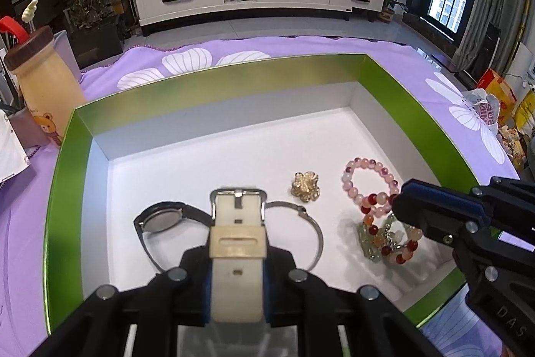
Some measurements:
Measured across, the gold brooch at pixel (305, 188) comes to 2.1 centimetres.
